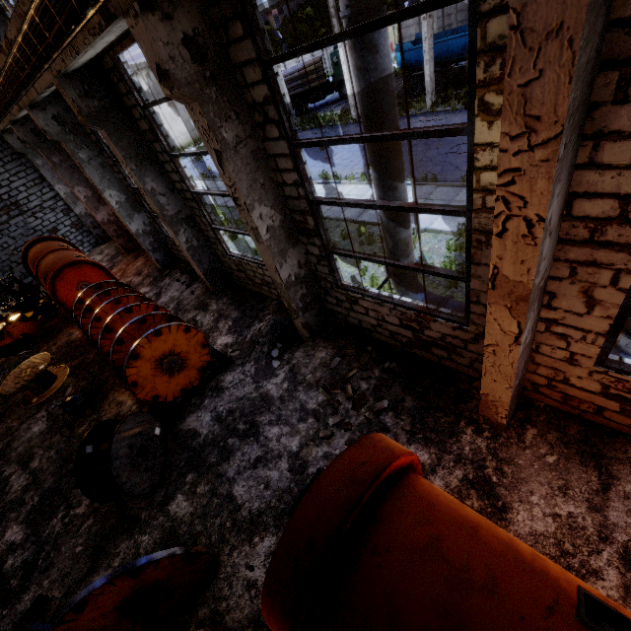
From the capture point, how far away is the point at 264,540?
5184mm

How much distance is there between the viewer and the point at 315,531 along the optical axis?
2984mm

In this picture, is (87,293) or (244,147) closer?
(244,147)

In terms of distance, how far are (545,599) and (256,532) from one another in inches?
166

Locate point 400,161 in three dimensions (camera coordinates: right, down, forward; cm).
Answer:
(146, -263, 539)

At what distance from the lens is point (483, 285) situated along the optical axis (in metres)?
4.46

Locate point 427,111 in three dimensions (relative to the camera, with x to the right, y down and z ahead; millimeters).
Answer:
(6927, -12604, 19531)

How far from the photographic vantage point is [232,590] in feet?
15.9

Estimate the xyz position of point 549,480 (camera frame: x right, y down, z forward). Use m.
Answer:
(3.35, 2.36, 4.51)

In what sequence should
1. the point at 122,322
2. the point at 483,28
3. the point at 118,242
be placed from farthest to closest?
the point at 118,242
the point at 122,322
the point at 483,28

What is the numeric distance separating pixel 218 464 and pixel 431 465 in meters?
4.11

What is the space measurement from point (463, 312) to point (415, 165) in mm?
10736

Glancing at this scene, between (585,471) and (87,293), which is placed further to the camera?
(87,293)

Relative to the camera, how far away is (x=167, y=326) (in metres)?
6.96

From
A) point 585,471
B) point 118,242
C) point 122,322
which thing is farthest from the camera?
point 118,242

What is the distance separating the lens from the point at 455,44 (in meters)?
19.3

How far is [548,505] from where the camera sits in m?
4.34

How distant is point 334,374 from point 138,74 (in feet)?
134

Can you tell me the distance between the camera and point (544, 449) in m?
4.79

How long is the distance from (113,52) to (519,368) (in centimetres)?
941

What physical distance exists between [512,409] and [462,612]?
11.3 ft

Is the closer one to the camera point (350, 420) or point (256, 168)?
point (256, 168)

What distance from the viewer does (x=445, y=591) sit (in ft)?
8.40
